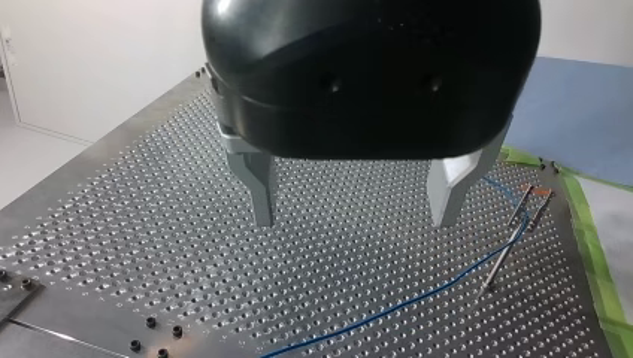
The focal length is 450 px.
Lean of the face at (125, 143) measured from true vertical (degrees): 90
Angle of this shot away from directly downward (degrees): 57
